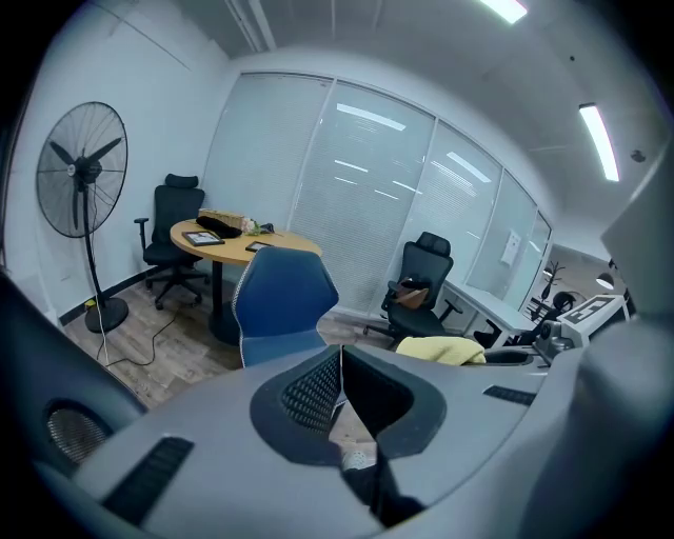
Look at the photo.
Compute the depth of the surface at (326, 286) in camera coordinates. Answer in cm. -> Approximately 72.8 cm.
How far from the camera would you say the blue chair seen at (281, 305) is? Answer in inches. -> Approximately 24.6 in.
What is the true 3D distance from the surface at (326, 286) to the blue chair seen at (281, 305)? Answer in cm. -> Approximately 21.9 cm.
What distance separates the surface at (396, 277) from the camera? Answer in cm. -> Approximately 163.8 cm.
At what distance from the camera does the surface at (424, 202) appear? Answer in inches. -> Approximately 54.9 in.
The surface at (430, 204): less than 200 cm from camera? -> Yes.
